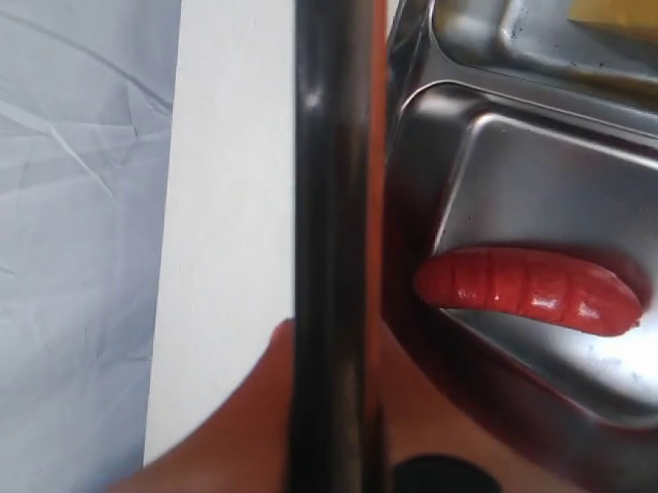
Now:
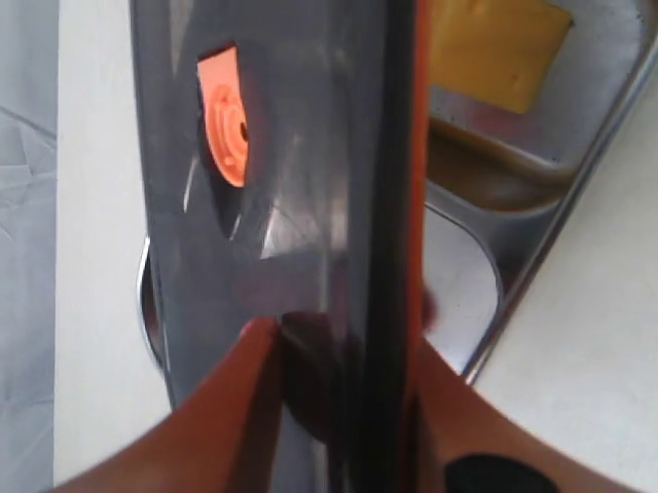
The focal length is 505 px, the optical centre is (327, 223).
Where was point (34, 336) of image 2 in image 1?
[127, 295]
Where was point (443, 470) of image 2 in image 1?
on the gripper
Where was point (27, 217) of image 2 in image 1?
[129, 177]
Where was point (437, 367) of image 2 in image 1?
on the gripper
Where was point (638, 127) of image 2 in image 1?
out of view
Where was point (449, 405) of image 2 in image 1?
on the gripper
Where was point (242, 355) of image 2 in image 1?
on the gripper
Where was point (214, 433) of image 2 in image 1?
on the gripper
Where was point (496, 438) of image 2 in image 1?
on the gripper
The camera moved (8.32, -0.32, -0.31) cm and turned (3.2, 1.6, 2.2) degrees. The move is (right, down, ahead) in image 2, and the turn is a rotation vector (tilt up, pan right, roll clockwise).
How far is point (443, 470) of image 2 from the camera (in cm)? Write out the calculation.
Match in image 1: it moves with the camera, so can't triangulate
Depth by eye ≈ 6.4 cm
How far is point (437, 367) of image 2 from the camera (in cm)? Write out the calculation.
Match in image 1: it moves with the camera, so can't triangulate
Depth by eye ≈ 9.2 cm
